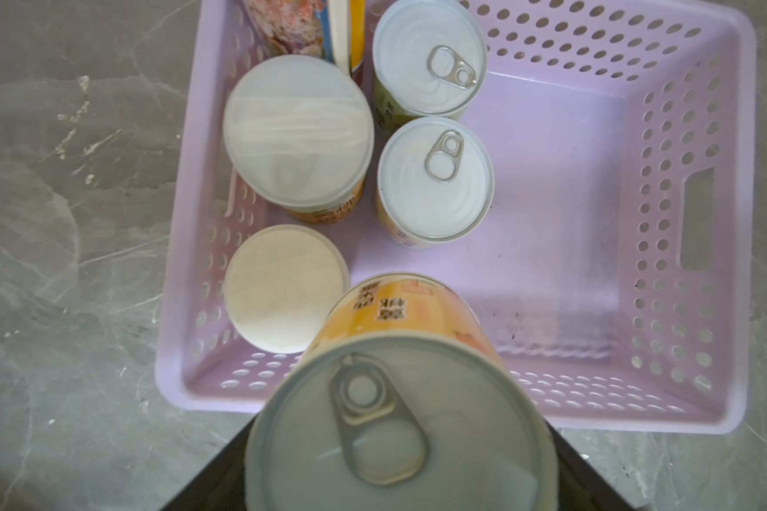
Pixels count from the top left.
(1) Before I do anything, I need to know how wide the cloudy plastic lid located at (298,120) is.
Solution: A gripper closing on the cloudy plastic lid located at (298,120) needs an opening of about 0.075 meters.
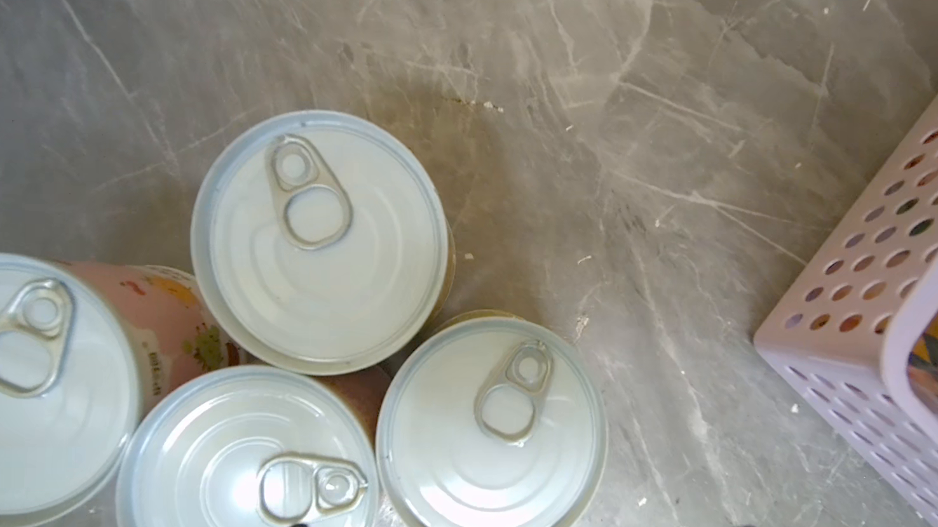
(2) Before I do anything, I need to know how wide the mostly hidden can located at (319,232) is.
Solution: A gripper closing on the mostly hidden can located at (319,232) needs an opening of about 0.074 meters.
